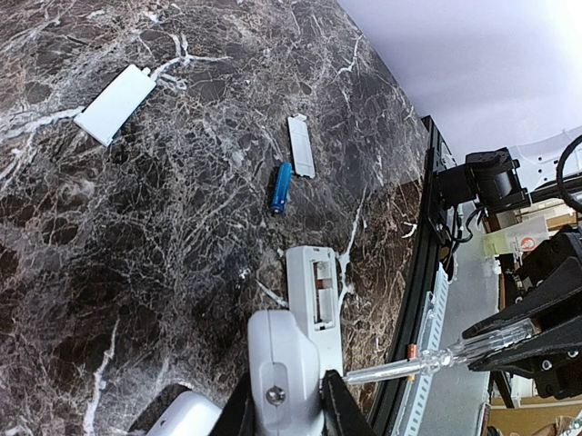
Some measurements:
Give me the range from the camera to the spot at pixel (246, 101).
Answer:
24.3 centimetres
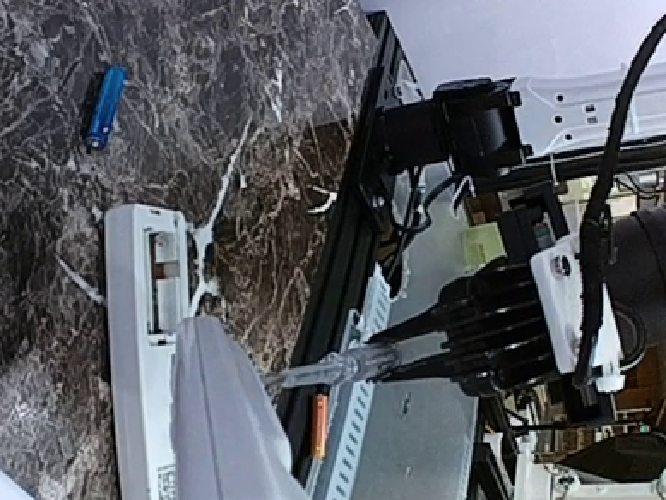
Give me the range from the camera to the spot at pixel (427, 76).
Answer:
75.7 centimetres
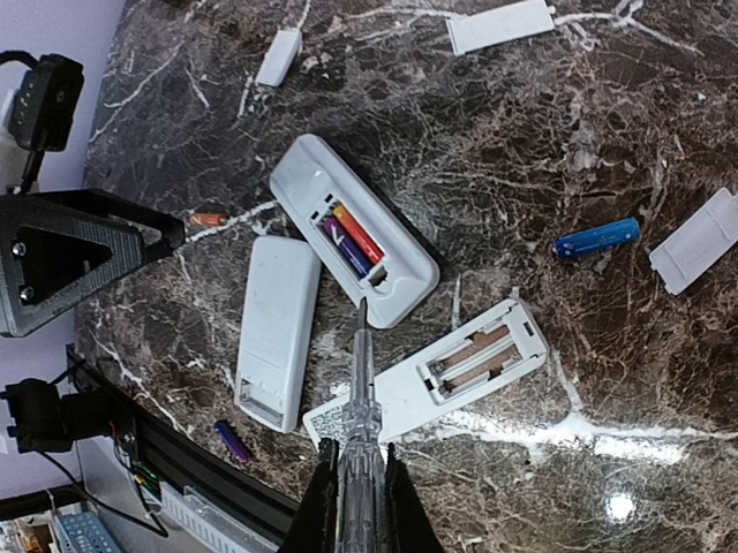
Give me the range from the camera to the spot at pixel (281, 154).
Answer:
27.5 centimetres
